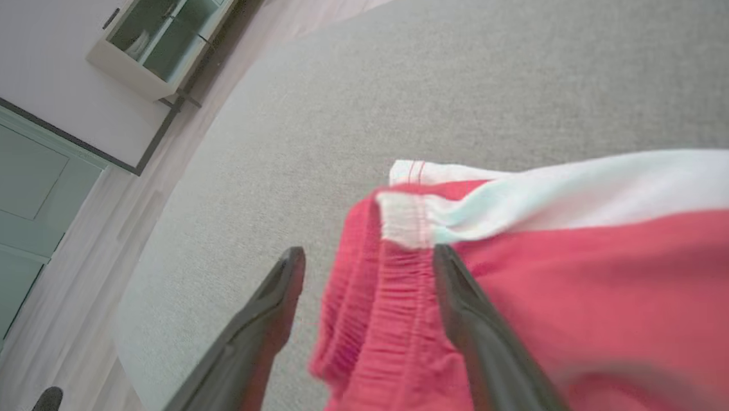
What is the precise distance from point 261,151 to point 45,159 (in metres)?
2.76

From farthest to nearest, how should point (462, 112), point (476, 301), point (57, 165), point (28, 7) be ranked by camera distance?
point (57, 165) > point (28, 7) > point (462, 112) > point (476, 301)

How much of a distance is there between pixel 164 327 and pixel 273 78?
0.977 feet

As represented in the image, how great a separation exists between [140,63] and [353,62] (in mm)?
1826

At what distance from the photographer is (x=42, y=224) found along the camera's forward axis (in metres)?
2.20

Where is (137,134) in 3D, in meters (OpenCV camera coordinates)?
(-1.394, -0.438, 1.955)

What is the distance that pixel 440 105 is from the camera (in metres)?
0.20

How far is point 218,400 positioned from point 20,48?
228.5 centimetres

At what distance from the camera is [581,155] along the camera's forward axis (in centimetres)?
13.3

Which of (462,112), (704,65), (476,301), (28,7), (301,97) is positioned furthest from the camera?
(28,7)

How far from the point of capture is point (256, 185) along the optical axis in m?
0.29

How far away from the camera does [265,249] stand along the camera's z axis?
0.780 ft

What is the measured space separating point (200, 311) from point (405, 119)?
0.23 m

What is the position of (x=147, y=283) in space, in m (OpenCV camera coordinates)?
(-0.258, 0.093, 0.365)

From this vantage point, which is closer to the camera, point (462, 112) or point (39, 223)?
point (462, 112)

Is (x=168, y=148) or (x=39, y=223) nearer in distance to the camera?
(x=168, y=148)

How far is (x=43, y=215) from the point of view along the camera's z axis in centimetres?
219.3

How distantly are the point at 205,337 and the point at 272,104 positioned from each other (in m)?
0.24

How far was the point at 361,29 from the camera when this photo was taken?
31.4cm

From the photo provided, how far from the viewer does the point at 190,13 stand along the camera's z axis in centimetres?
169.0

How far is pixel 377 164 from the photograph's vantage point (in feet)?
0.67

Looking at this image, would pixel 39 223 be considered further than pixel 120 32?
Yes

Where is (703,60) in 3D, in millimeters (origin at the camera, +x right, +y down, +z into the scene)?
(134, -58, 122)
